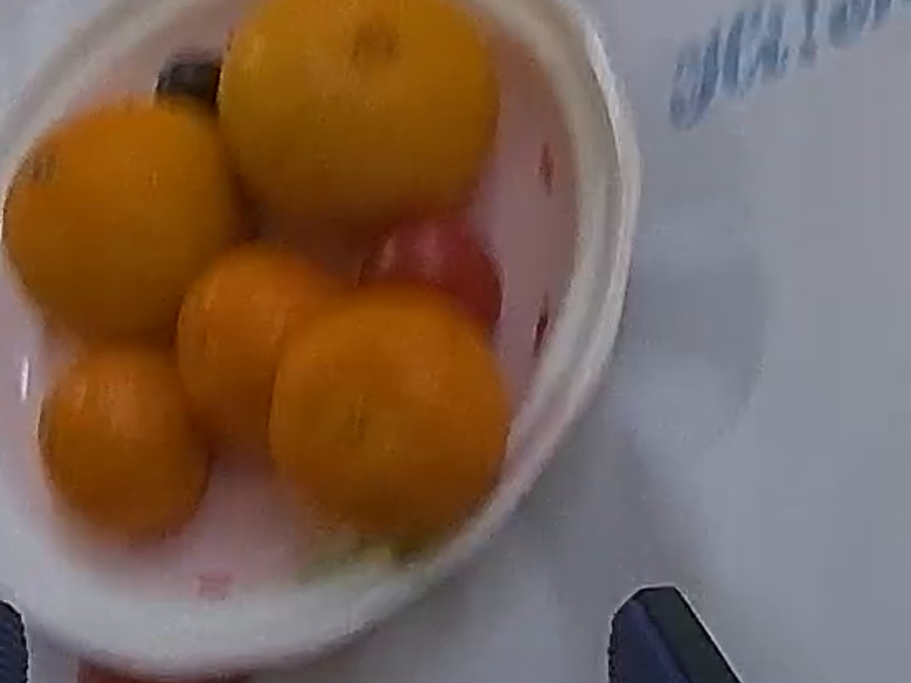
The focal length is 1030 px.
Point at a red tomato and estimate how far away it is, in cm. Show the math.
Location: (443, 255)
Edge pixels: (384, 238), (502, 286)
Size in the image = √((502 - 384)² + (286 - 238)²) = 127 px
True size ≈ 2.6 cm
Distance = focal length · true size / size in the image = 1030 · 2.6 / 127 = 21.1 cm
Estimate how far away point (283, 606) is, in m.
0.20
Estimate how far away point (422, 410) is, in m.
0.17
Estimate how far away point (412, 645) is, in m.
0.20
